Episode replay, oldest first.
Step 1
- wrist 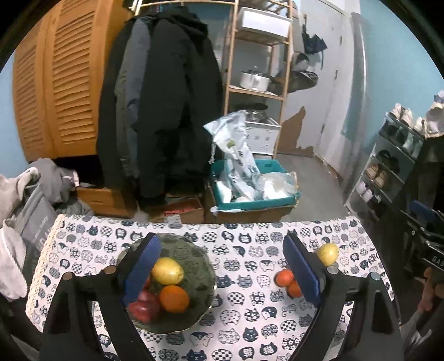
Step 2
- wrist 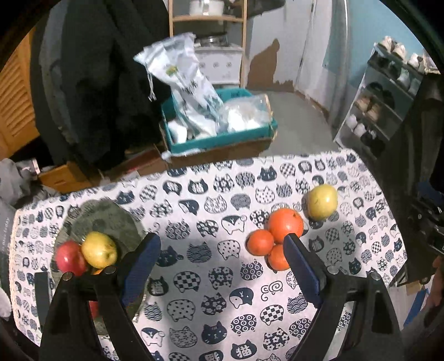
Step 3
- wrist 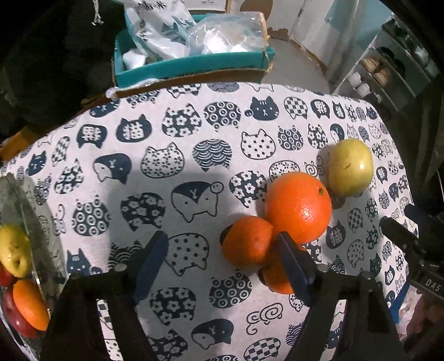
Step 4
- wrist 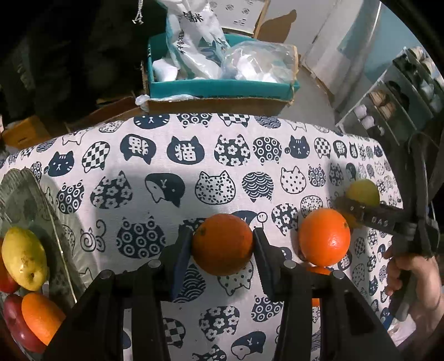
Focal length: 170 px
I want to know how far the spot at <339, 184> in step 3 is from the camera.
16.3 centimetres

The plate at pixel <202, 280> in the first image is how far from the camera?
35.1 centimetres

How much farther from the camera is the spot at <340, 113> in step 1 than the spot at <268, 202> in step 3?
124.2 centimetres

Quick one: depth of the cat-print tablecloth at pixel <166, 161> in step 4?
16.0 centimetres

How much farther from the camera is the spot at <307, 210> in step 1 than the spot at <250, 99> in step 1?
15.9 centimetres

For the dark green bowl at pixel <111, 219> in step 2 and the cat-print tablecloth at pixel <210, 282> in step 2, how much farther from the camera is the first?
4.7 centimetres

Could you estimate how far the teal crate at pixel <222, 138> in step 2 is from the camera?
47.0 centimetres

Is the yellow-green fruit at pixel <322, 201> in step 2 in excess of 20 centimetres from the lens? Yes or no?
Yes

